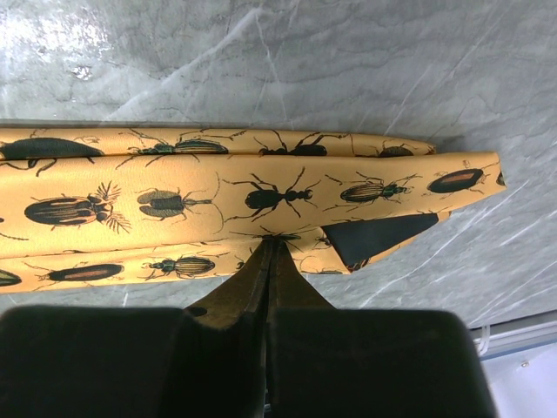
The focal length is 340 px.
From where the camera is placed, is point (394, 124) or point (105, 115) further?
point (394, 124)

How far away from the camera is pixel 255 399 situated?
7.5cm

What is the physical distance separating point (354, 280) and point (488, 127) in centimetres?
10.4

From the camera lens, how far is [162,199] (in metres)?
0.109

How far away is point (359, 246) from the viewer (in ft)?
0.474

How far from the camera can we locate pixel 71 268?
0.400 ft

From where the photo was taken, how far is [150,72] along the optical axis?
0.288ft

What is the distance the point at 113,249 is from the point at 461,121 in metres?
0.133

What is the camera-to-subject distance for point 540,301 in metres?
0.308

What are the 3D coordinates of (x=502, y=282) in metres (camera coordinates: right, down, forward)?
(0.161, 0.056, 0.251)

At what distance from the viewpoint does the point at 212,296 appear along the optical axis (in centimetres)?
8.7

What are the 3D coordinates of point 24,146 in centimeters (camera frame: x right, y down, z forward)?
(-7.0, -1.6, 9.1)

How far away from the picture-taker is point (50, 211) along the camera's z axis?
0.102 metres

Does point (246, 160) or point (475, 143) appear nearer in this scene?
point (246, 160)

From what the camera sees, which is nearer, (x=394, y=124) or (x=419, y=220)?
(x=394, y=124)

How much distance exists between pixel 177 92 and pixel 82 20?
0.026m

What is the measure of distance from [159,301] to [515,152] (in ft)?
0.574
